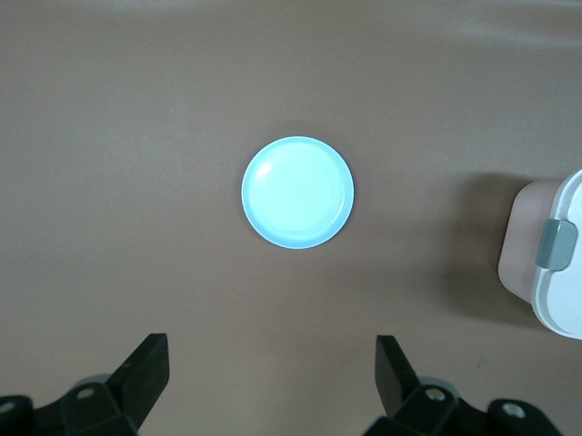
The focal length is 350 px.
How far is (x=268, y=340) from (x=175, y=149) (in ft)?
1.217

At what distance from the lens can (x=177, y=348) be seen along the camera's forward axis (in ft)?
2.075

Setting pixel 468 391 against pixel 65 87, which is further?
pixel 468 391

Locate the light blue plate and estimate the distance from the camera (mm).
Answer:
[297,192], 597 mm

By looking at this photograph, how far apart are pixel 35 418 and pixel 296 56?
586 mm

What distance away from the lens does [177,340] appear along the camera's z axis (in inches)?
24.84

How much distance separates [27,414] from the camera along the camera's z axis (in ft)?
0.321

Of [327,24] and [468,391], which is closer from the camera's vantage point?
[327,24]

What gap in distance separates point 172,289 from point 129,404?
53.1 cm

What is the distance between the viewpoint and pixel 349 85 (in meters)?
0.583

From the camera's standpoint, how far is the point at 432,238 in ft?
1.996

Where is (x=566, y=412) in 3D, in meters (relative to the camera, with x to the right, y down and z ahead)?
(0.497, 0.348, 0.639)

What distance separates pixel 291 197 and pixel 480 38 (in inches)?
15.99

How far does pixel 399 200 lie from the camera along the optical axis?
1.976 ft

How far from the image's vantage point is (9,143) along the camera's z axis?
596 millimetres

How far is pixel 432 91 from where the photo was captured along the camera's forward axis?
583 mm

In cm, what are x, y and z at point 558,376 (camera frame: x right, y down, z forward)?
(47.9, 28.0, 63.3)
